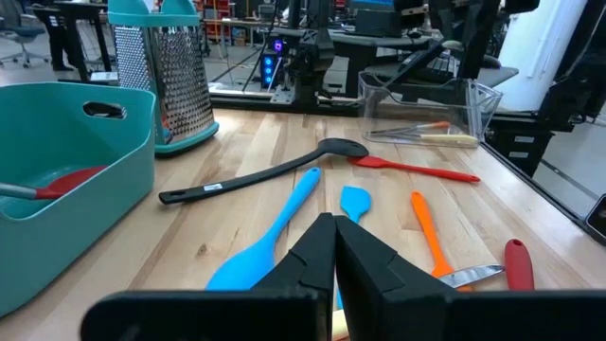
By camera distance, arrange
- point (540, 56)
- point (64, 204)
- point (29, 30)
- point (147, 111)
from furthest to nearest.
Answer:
point (29, 30) → point (540, 56) → point (147, 111) → point (64, 204)

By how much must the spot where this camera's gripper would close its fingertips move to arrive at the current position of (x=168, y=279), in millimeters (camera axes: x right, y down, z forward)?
(-133, 76, 163)

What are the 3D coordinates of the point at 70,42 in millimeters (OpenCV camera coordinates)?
(-2662, -1488, 3431)

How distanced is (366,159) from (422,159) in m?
0.107

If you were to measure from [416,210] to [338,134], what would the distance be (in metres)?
0.271

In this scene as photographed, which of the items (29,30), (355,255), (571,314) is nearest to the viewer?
(571,314)

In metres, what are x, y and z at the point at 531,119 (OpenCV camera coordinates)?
(0.544, -0.130, 0.730)

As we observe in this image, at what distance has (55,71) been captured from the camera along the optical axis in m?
3.559

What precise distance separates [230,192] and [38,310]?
21.8 cm

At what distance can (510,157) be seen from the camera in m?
0.774

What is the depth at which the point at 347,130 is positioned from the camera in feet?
2.113

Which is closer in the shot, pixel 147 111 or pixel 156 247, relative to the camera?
pixel 156 247

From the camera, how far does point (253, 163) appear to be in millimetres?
487

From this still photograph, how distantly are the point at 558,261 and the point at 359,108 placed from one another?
0.480m

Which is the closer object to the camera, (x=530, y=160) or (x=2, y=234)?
(x=2, y=234)

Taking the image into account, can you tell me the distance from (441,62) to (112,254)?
791 millimetres

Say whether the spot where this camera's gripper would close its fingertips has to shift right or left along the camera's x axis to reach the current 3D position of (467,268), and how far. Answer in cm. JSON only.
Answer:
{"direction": "right", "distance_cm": 15.3}

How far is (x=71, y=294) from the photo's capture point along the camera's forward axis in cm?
25.5

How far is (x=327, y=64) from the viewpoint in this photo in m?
0.685

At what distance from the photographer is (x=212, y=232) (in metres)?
0.335

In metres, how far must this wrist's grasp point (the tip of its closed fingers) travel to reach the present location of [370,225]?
0.265

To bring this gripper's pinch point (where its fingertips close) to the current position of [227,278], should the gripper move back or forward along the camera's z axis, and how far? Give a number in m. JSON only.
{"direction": "forward", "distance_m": 0.155}

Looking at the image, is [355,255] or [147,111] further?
[147,111]

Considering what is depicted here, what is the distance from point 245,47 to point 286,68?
154.16 inches

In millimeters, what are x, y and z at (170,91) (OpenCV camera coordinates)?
(-202, -123, 457)

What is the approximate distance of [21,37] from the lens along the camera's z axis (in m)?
3.971

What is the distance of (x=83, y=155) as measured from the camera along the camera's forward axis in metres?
0.423
